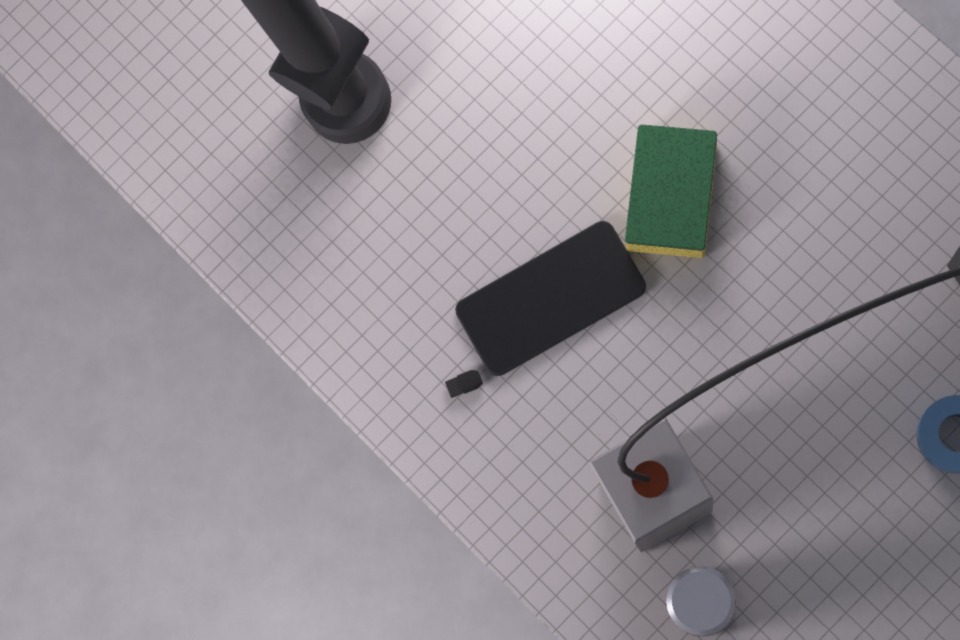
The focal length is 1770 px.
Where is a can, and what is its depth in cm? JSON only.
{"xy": [701, 601], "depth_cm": 136.0}
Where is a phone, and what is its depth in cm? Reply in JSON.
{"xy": [550, 298], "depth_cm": 154.5}
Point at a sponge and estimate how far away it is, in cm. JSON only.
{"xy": [671, 191], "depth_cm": 152.0}
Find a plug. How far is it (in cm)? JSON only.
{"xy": [464, 383], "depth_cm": 153.9}
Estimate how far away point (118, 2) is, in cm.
165.5
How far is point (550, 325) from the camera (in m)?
1.541
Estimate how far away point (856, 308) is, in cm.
124.4
